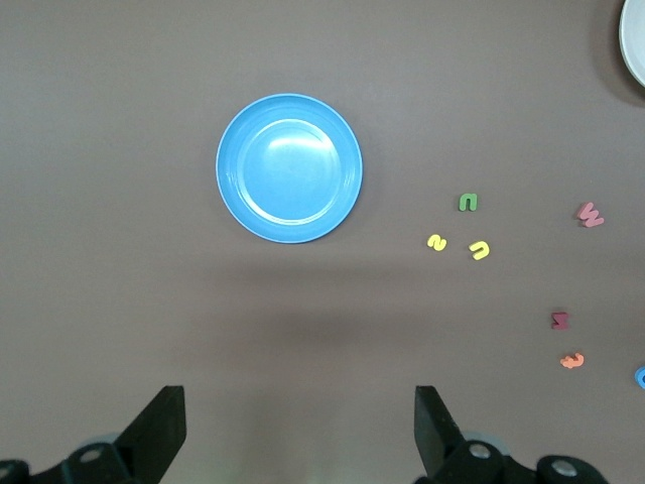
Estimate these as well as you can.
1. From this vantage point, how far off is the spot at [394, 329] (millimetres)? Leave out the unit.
582
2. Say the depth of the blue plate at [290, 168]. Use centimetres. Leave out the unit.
54.1
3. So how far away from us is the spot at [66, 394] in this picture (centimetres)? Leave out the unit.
61.7
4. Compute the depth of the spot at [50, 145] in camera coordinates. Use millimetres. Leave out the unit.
549
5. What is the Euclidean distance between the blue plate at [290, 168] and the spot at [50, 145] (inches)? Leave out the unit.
13.5
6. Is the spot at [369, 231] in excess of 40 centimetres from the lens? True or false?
True
